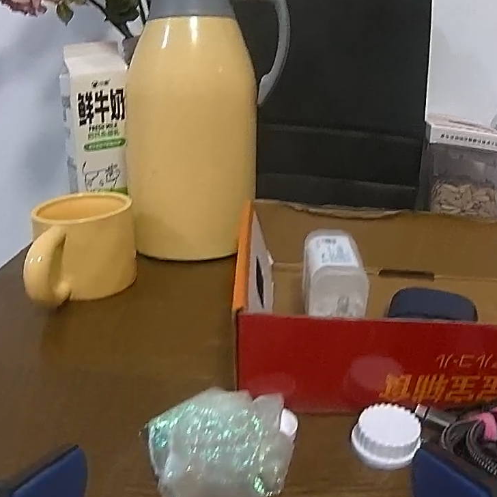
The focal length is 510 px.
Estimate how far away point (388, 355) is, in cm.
28.5
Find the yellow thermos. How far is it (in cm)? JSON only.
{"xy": [192, 120], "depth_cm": 46.0}
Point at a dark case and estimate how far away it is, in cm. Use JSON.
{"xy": [433, 304], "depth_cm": 38.8}
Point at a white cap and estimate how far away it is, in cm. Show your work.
Position in the image: (387, 434)
Opposite edges: (350, 432), (420, 441)
Size in the image = sqrt((420 - 350)**2 + (441 - 432)**2) = 71 px
True size ~ 4.0 cm
Depth = focal length * true size / size in the image = 510 * 4.0 / 71 = 28.7 cm
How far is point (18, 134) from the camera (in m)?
0.73
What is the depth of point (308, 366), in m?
0.29
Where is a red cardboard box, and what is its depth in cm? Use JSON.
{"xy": [452, 369], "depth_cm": 28.9}
